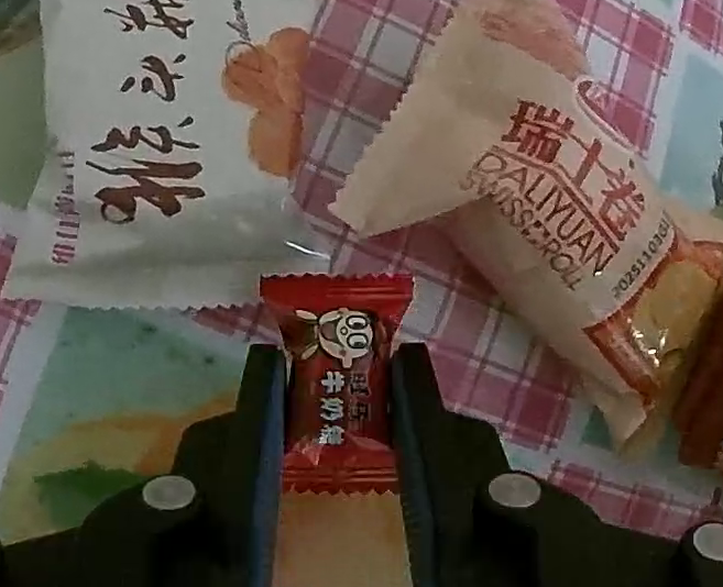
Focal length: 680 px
The camera sees the point at (332, 29) at a depth of six inches.
The point at (409, 95) lies at roughly five inches from the camera.
The point at (433, 161) lies at roughly four inches from the camera.
Seen from the camera, the point at (621, 52) lies at a depth of six inches.
A string stretched from the point at (582, 353) to the point at (433, 161) would measure two inches.
The distance from the camera to the point at (660, 500) is six inches.
The photo places the point at (582, 353) at a depth of five inches.
